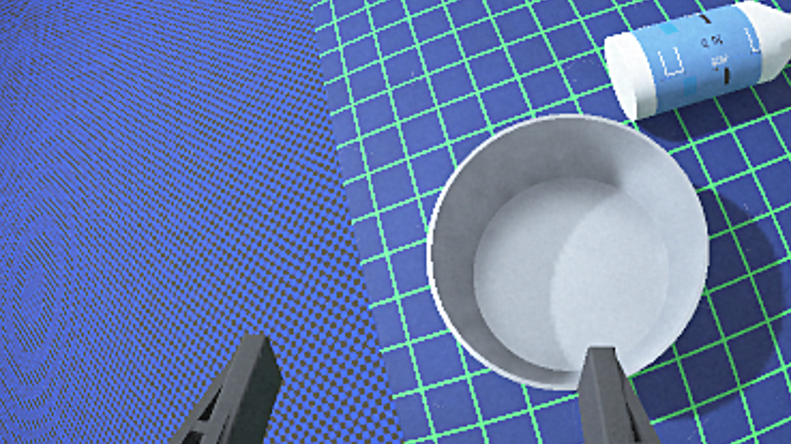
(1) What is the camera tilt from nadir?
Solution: 27°.
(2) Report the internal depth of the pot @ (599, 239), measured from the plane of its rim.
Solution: 7.5 cm.
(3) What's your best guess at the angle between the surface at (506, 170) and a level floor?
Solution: 83°.
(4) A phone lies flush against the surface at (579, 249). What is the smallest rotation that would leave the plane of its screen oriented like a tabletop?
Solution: 0°.
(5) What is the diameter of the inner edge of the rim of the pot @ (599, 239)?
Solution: 15.3 cm.
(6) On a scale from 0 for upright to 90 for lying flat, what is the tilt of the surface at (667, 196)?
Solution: 6°.
